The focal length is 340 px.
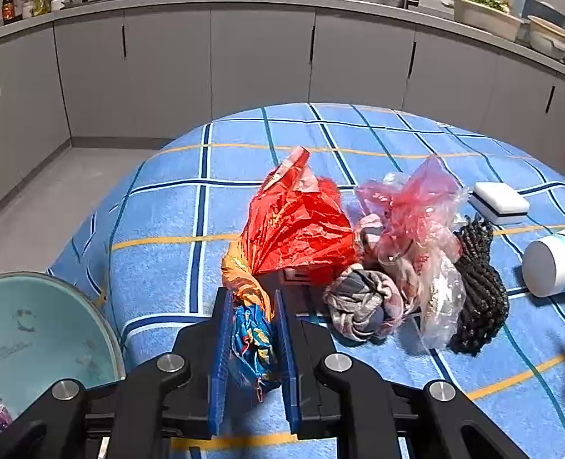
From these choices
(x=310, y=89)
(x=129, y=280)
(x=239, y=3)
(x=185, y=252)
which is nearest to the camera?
(x=129, y=280)

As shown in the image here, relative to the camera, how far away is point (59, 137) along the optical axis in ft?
4.777

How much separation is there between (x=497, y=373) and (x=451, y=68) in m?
1.461

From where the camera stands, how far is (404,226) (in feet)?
0.756

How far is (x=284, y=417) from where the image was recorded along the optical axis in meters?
0.161

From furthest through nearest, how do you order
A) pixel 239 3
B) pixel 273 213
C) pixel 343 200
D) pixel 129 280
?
pixel 239 3
pixel 343 200
pixel 129 280
pixel 273 213

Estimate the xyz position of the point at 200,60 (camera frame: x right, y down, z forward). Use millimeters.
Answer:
(-342, -724, 1312)

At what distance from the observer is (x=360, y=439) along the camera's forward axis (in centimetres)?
5.5

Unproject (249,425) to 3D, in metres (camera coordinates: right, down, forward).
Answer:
(-0.015, 0.101, 0.156)

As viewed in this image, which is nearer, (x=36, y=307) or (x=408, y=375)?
(x=408, y=375)

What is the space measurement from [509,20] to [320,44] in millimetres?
965

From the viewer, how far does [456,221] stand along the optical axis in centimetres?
26.5

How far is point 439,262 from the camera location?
0.702 feet

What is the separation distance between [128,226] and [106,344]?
0.109 meters

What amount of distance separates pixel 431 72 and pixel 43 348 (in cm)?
157.4

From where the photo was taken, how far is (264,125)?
0.445 meters

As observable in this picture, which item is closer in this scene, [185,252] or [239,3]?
[185,252]

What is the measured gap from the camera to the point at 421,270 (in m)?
0.214

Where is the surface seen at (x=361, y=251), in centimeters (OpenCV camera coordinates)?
(5.7, 1.6, 24.0)

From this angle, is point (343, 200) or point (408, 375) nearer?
point (408, 375)

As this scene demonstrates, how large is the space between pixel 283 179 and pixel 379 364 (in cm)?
13.0

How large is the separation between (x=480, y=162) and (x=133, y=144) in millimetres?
1597

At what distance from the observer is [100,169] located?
4.808 ft
